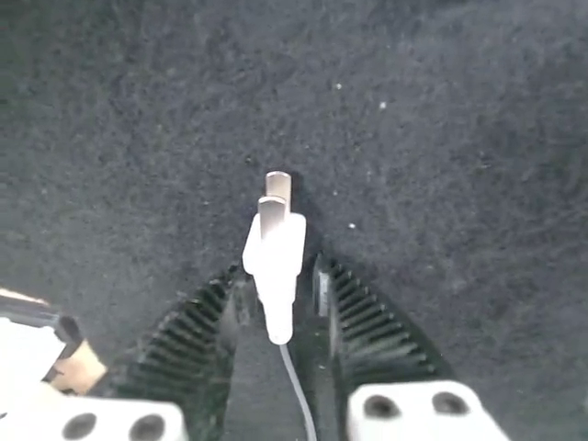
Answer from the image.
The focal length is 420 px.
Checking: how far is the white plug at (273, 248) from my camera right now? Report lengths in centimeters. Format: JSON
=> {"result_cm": 11.4}
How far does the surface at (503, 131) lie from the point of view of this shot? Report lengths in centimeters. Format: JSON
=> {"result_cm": 10.5}
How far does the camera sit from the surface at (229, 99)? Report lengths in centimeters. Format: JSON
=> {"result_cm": 10.5}
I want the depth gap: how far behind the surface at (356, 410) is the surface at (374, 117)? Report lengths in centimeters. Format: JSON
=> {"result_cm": 3.1}
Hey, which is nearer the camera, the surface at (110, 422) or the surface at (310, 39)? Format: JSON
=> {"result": "surface at (110, 422)"}
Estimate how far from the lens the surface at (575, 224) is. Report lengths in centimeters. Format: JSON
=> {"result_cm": 11.6}
